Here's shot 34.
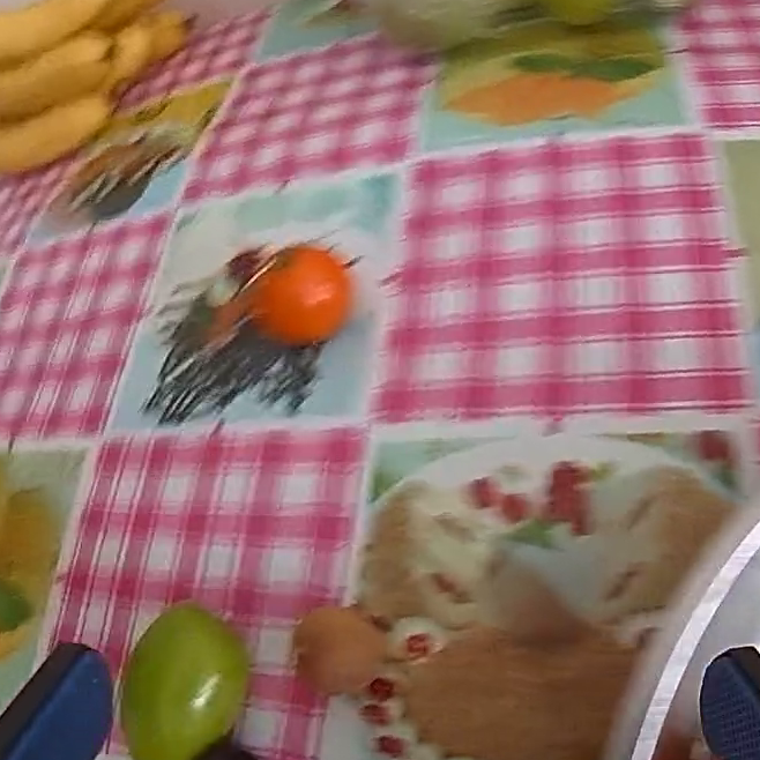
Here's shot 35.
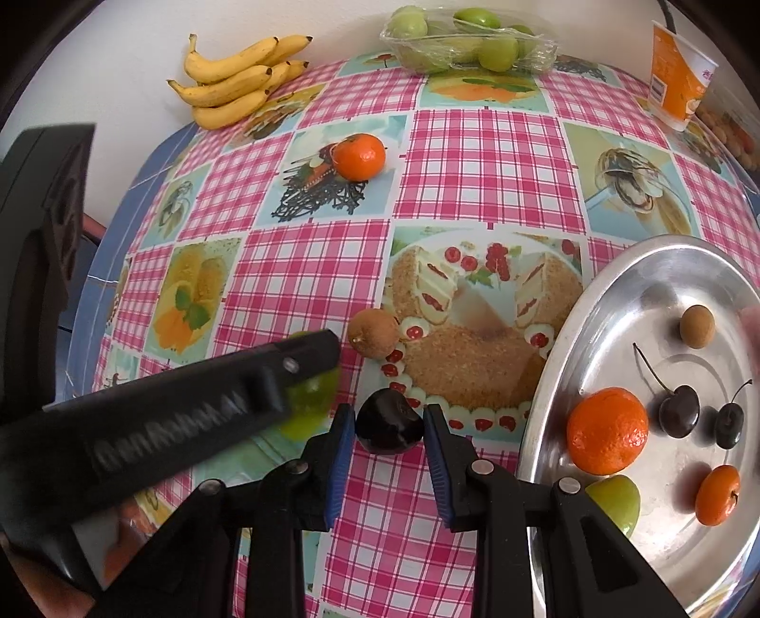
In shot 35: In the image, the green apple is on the right.
